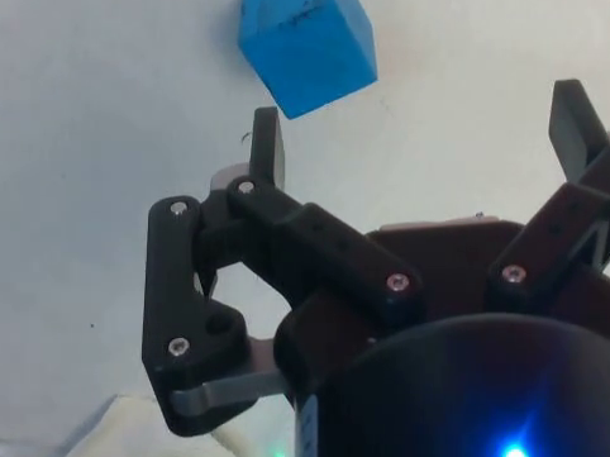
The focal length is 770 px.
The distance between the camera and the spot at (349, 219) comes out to 19.2 in.
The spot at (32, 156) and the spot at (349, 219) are 7.7 in apart.
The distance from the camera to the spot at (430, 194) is 18.7 in.
